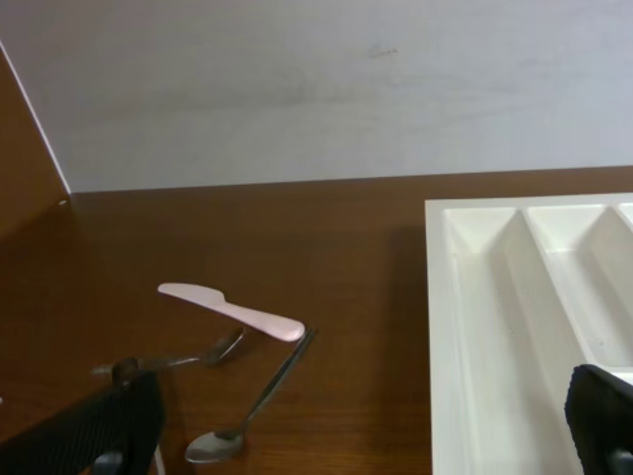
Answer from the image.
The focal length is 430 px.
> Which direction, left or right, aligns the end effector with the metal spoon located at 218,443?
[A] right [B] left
[B]
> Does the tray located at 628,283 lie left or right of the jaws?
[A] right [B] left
[A]
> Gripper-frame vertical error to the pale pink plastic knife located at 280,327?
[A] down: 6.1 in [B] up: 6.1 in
[A]
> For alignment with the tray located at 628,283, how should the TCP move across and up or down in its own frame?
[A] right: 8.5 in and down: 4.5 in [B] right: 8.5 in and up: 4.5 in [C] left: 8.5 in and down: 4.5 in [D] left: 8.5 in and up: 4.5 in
[A]
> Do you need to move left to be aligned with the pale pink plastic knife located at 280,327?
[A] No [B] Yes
[B]
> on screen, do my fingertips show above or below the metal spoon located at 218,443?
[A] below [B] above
[B]
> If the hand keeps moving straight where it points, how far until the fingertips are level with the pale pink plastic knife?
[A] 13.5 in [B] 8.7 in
[B]
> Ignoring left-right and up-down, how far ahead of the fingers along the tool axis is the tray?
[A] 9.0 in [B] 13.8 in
[A]
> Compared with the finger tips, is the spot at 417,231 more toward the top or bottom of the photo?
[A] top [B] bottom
[A]
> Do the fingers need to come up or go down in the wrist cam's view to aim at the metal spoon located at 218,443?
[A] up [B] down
[B]
